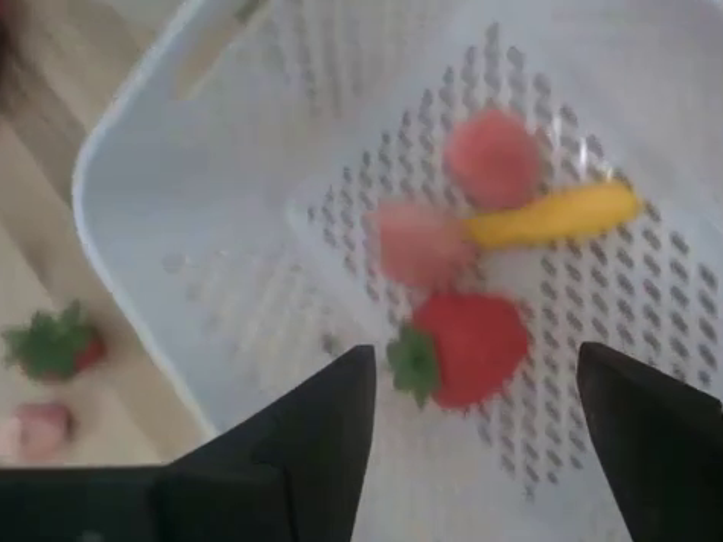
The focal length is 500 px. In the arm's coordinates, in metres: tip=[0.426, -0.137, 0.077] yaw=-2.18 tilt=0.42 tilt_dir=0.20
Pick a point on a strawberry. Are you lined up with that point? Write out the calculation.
Strawberry: pixel (463, 347)
Spot straight below the gripper: (516, 321)
Error right in the image: about -0.015 m
Error up in the image: about -0.008 m
Image right, in the arm's axes = (cos(yaw), sin(yaw)) = (cos(-2.18), sin(-2.18)) = (-0.572, -0.820)
Image up, in the arm's axes = (-sin(yaw), cos(yaw)) = (0.820, -0.572)
Move = error right * image right + error up * image up = -0.015 * (-0.572, -0.820) + (-0.008) * (0.820, -0.572) = (0.002, 0.017) m
New position = tip + move = (0.426, -0.137) + (0.002, 0.017) = (0.428, -0.120) m
Distance to move = sqrt(0.002^2 + 0.017^2) = 0.017 m
Lined up (within 0.02 m)? 0.017 < 0.02, so yes
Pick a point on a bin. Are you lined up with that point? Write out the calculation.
Bin: pixel (171, 139)
Spot straight below the gripper: (516, 321)
Error right in the image: about -0.095 m
Error up in the image: about 0.056 m
Image right, in the arm's axes = (cos(yaw), sin(yaw)) = (cos(-2.18), sin(-2.18)) = (-0.572, -0.820)
Image up, in the arm's axes = (-sin(yaw), cos(yaw)) = (0.820, -0.572)
Move = error right * image right + error up * image up = -0.095 * (-0.572, -0.820) + 0.056 * (0.820, -0.572) = (0.100, 0.046) m
New position = tip + move = (0.426, -0.137) + (0.100, 0.046) = (0.526, -0.091) m
Distance to move = sqrt(0.100^2 + 0.046^2) = 0.110 m
Lined up (within 0.02 m)? 0.110 >= 0.02, so no
